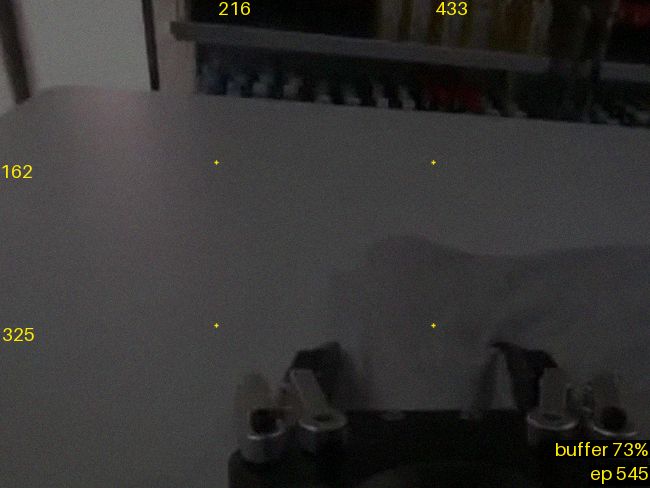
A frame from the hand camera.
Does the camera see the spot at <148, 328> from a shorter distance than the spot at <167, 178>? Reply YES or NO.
YES.

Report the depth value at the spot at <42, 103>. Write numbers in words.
Nineteen inches.

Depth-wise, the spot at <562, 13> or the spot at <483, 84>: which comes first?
The spot at <562, 13>.

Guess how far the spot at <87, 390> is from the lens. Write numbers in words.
Nine inches.

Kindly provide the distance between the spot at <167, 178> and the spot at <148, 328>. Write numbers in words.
Six inches.

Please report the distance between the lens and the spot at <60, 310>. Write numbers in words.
Ten inches.

